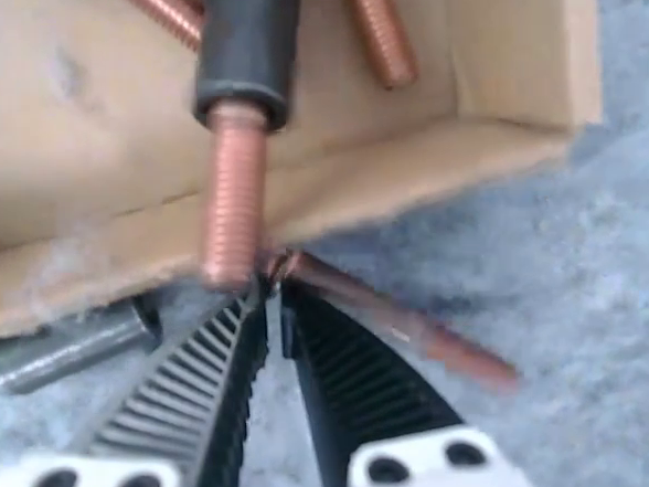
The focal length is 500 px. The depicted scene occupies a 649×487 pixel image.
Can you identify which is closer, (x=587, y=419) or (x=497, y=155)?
(x=497, y=155)

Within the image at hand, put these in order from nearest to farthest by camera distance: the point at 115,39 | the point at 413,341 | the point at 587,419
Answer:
1. the point at 115,39
2. the point at 413,341
3. the point at 587,419

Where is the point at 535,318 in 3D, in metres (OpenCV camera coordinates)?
(0.059, 0.021, 0.141)

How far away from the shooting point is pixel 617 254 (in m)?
0.138

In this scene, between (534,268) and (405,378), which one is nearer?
(405,378)

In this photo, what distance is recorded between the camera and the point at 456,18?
4.23 inches

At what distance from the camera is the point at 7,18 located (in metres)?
0.100

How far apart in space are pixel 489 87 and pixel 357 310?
6.0 centimetres

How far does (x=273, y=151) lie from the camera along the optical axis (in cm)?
11.5

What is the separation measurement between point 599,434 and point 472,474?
11.1 centimetres

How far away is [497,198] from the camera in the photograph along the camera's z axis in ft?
0.420

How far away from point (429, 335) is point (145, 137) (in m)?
0.085

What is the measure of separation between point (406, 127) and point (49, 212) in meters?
0.084

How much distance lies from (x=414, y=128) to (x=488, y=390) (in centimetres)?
8.1

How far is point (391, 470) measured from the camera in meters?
0.074

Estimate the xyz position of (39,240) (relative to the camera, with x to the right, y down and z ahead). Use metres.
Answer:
(-0.065, -0.001, 0.113)

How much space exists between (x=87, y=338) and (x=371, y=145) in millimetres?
78

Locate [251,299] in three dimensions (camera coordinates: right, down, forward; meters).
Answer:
(-0.017, 0.013, 0.113)

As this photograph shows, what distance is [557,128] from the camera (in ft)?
0.287

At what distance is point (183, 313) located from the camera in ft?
0.413

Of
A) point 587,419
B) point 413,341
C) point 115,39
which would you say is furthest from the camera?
point 587,419

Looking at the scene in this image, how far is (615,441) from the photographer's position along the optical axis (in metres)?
0.158
